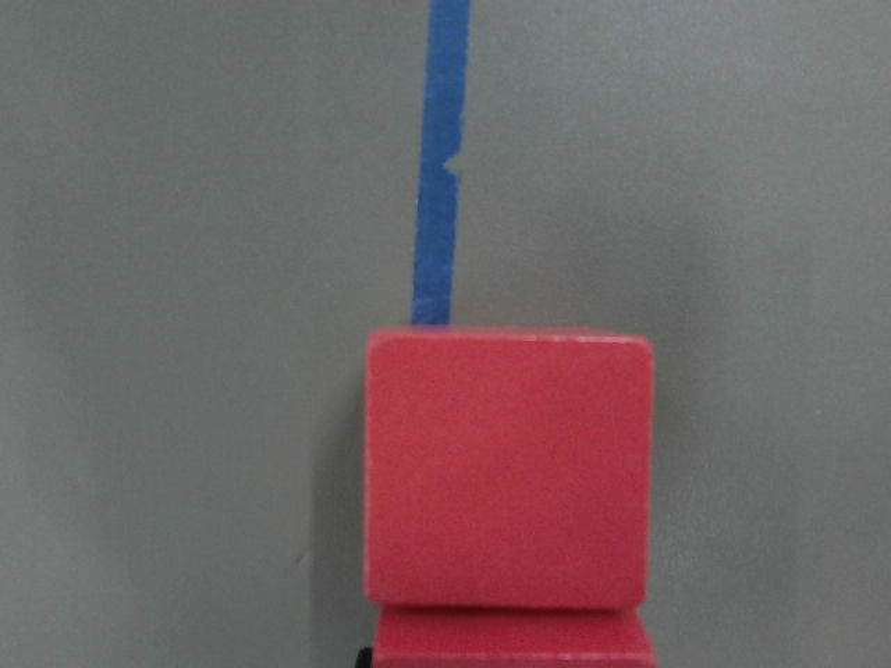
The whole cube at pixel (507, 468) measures 0.05 meters across.
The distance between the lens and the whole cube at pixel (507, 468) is 0.12 meters.
